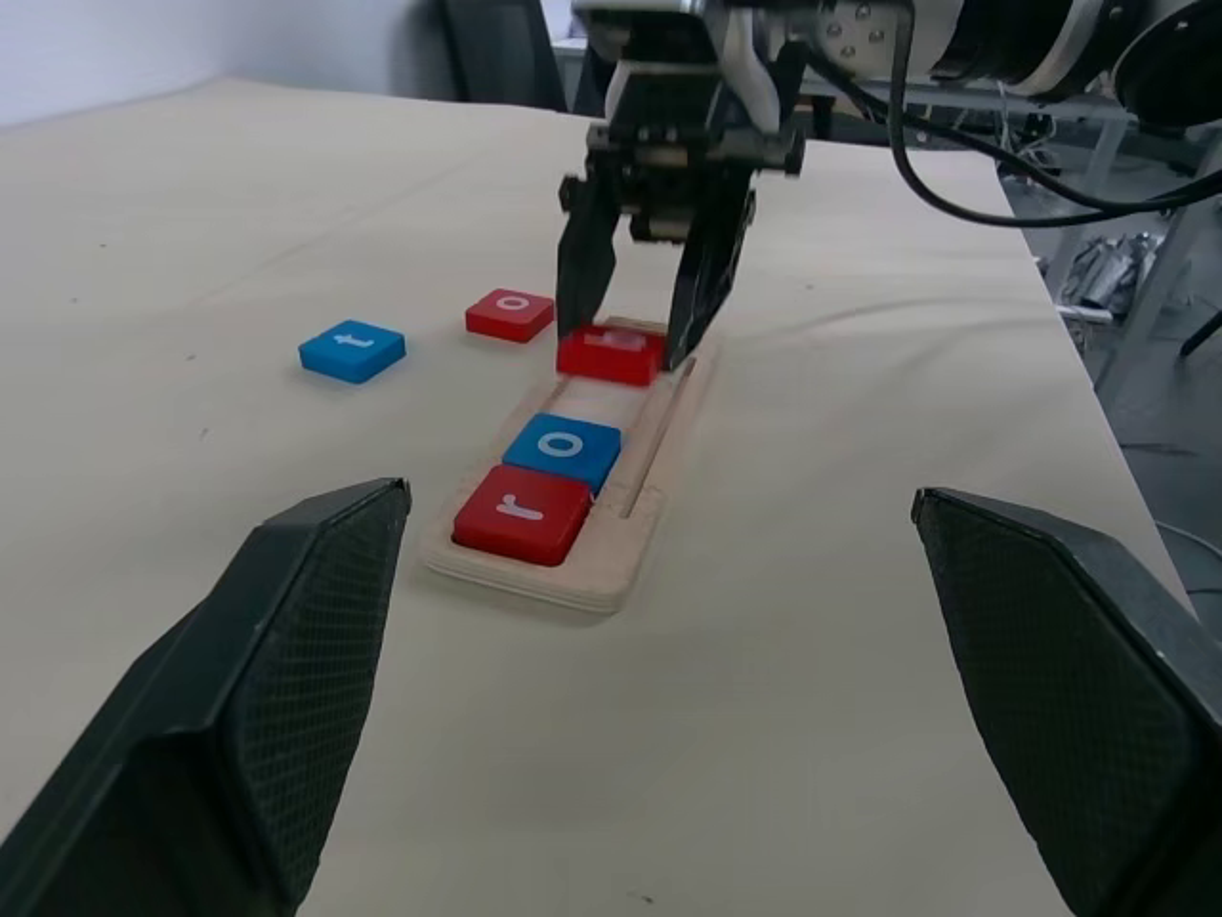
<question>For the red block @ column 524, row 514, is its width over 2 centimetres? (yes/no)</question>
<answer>yes</answer>
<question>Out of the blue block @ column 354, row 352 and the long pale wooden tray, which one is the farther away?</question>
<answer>Between the blue block @ column 354, row 352 and the long pale wooden tray, the greater distance from the camera belongs to the blue block.</answer>
